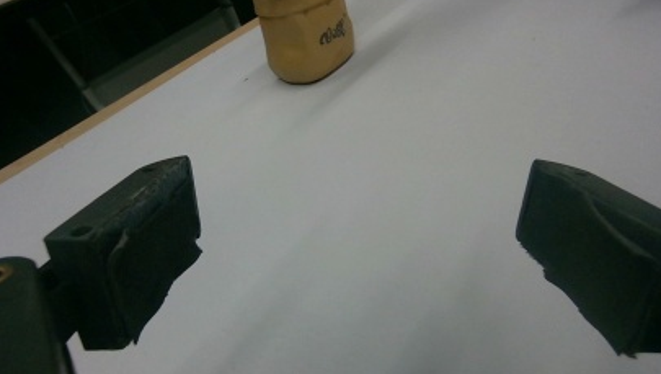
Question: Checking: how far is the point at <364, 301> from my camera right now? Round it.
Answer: About 6 in from the camera.

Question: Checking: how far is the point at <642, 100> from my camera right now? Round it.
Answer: About 8 in from the camera.

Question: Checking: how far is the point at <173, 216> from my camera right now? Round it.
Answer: About 3 in from the camera.

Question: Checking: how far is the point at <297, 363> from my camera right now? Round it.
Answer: About 6 in from the camera.

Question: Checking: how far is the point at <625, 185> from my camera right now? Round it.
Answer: About 6 in from the camera.

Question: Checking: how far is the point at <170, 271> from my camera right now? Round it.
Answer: About 3 in from the camera.

